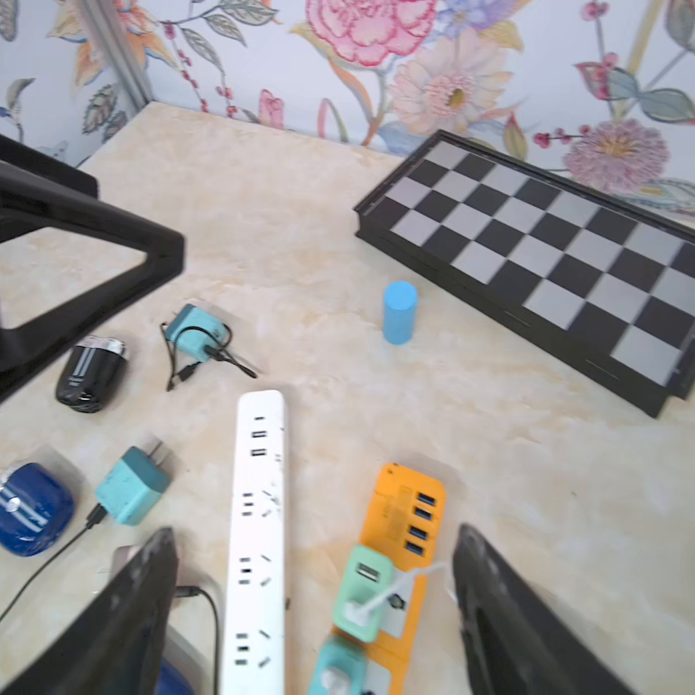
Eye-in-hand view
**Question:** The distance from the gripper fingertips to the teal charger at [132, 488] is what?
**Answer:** 273 mm

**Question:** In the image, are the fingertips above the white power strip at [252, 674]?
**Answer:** yes

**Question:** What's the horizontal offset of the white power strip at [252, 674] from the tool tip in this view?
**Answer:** left by 40 mm

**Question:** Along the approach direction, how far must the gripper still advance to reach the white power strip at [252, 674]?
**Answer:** 67 mm

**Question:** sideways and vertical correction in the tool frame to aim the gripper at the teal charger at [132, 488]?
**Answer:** left by 149 mm and down by 157 mm

